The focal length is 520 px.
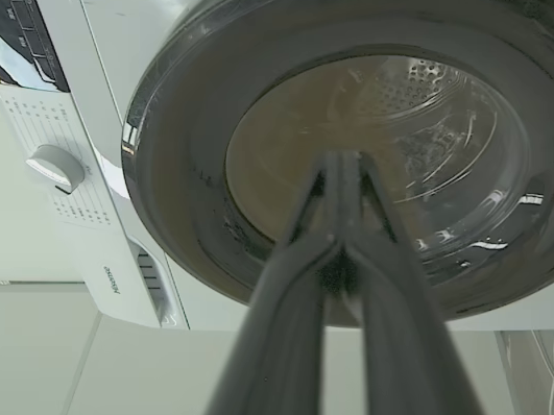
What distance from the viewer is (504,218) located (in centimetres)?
54.6

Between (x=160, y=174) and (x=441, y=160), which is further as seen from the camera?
(x=441, y=160)

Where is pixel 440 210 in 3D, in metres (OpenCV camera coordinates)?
(0.198, 0.004, 0.619)

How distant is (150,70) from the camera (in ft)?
1.301

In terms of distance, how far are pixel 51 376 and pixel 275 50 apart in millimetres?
1378

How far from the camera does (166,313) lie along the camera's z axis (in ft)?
2.402

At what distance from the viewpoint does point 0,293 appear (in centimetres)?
175.4

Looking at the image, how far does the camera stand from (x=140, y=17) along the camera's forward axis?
0.422 m

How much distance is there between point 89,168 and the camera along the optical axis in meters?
0.559

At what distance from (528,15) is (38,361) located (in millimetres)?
1559

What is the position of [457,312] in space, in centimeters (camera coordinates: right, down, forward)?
(22.1, 12.9, 63.8)

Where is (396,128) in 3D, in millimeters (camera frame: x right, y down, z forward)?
(130, -86, 551)

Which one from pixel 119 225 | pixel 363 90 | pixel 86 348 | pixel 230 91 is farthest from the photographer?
pixel 86 348

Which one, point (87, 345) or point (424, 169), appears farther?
point (87, 345)

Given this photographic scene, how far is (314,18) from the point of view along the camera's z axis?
0.359 metres

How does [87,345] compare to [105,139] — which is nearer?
[105,139]

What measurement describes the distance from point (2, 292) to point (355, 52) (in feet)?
5.532

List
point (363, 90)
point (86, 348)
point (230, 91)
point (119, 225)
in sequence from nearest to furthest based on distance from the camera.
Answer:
point (230, 91)
point (363, 90)
point (119, 225)
point (86, 348)

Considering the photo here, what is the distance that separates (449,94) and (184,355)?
3.840ft

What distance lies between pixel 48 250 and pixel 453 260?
1.365 m

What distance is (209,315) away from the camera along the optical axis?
28.69 inches

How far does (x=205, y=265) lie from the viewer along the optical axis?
1.953 feet

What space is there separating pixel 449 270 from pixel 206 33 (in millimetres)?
405
